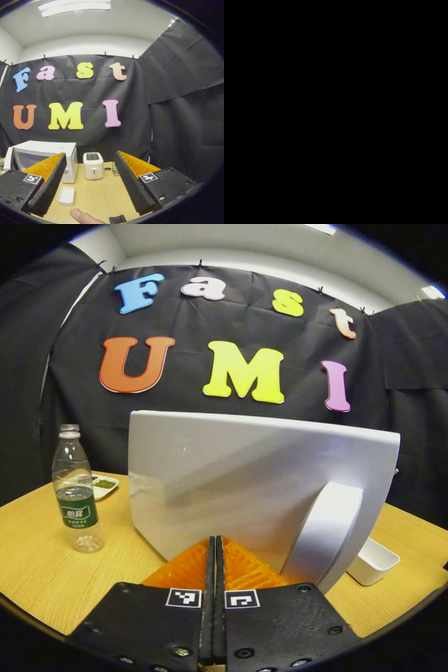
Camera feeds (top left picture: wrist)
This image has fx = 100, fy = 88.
[request] Check: the surface at <129, 58> nearer than 2 m to camera? Return a boolean.
[reply] true
[request] Which is nearer in depth, the surface at <135, 45> or the surface at <140, 108>?
[reply] the surface at <140, 108>
[request] How far is the surface at <20, 143> from where the picture was taken (m)?
[reply] 0.696 m
[request] Could you estimate how far the surface at <29, 97> is from the camera (m)?
[reply] 0.822 m
[request] From the camera, how far is the surface at <12, 89> (m)?
[reply] 0.736 m
[request] How distant is the surface at <129, 58> from the surface at <12, 89> (m)?
[reply] 1.677 m
[request] Tell me the distance from the camera to the surface at <10, 75>. Report lengths in m.
[reply] 0.724 m
